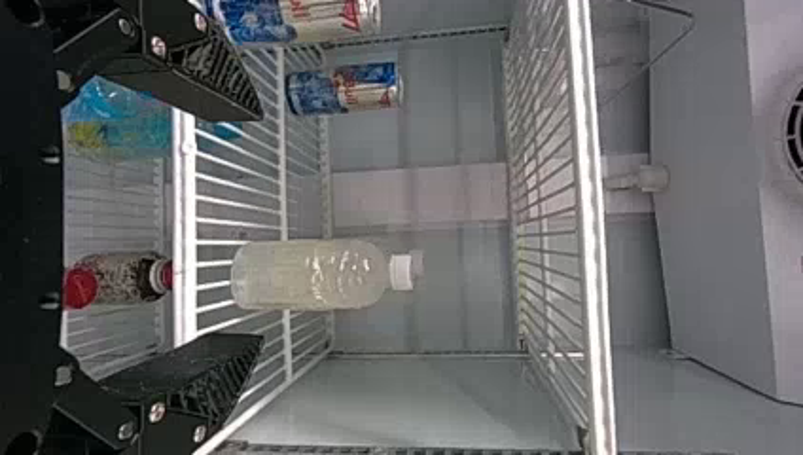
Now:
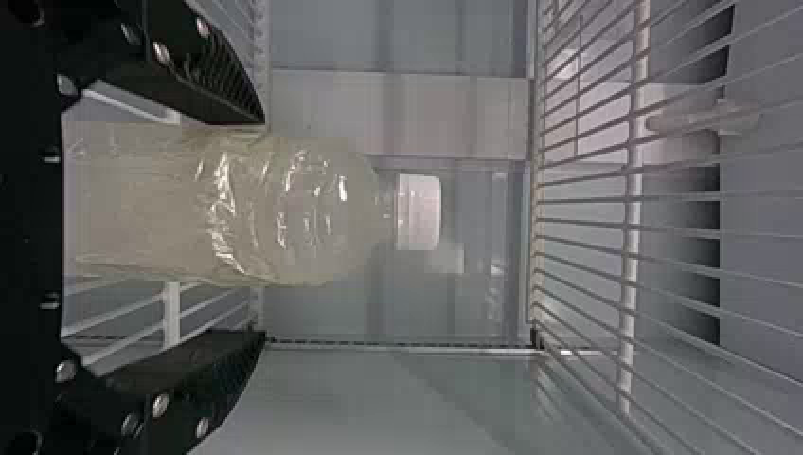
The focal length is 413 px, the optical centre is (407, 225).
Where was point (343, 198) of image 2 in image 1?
[367, 269]
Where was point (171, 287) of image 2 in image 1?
[285, 314]
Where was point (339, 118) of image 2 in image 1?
[377, 201]
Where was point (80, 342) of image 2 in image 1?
hidden
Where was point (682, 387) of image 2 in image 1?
[618, 374]
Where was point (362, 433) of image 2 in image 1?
[393, 396]
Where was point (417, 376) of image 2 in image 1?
[434, 370]
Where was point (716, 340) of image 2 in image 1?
[668, 338]
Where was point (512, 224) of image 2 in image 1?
[504, 264]
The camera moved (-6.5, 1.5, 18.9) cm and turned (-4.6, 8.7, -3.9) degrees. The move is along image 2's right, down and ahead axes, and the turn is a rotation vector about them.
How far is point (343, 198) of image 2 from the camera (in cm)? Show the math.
Match in image 1: (367, 269)
Lens distortion: small
With the camera's turn undone = (367, 269) rotated by (4.6, -8.7, 3.9) degrees = (301, 231)
Disparity in x = 301 - 343 = -42 px
Pixels from centre = 301 - 407 = -106 px
Depth = (focal length · move right - pixels from centre · move ahead) / disparity = (413 · (-6.5) - (-106) · 18.9) / (-42) = (-2684.5 - (-2003.4)) / (-42) = -681.1 / (-42) = 16.2 cm
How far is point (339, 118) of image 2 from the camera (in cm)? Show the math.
Match in image 1: (377, 201)
Lens distortion: small
With the camera's turn undone = (377, 201) rotated by (4.6, -8.7, 3.9) degrees = (315, 162)
Disparity in y = 162 - 118 = 44 px
Pixels from centre = 162 - 225 = -63 px
Depth = (focal length · move down - pixels from centre · move ahead) / disparity = (413 · 1.5 - (-63) · 18.9) / 44 = (619.5 - (-1190.7)) / 44 = 1810.2 / 44 = 41.1 cm
